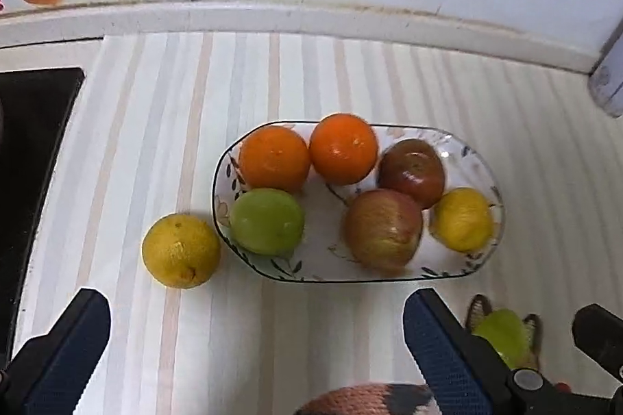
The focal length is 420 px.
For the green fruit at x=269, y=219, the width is 5.7cm.
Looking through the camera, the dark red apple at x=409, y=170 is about 34.1cm away.
